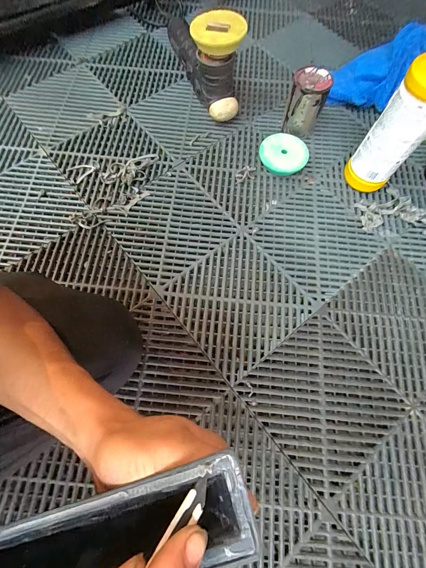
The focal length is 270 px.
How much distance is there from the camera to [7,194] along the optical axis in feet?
1.712

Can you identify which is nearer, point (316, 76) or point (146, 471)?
point (146, 471)

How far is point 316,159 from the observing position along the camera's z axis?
1.879ft

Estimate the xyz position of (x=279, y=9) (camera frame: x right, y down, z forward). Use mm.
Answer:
(180, -745, 719)

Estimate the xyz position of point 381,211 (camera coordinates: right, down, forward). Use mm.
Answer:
(330, -143, 519)

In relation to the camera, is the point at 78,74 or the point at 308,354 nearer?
the point at 308,354

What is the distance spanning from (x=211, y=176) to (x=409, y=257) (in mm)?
413

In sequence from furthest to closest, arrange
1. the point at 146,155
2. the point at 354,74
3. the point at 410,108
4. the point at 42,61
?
the point at 42,61 → the point at 354,74 → the point at 146,155 → the point at 410,108

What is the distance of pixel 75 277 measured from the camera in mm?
464

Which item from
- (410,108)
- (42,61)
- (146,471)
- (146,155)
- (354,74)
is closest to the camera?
(146,471)

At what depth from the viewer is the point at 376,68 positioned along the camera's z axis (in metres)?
0.588

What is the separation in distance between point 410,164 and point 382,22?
0.494 m

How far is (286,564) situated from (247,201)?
1.838 feet

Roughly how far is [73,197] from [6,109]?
0.980ft

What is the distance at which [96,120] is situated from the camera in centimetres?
59.8

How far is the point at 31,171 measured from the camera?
538 mm

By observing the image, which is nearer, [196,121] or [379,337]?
[379,337]

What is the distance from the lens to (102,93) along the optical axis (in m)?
0.621

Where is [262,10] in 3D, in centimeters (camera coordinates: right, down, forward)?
(13.6, -75.7, 73.3)

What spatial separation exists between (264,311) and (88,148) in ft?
1.631

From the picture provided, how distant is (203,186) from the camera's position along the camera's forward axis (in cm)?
53.4

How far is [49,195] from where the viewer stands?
0.515 meters

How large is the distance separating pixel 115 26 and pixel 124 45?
4.3cm
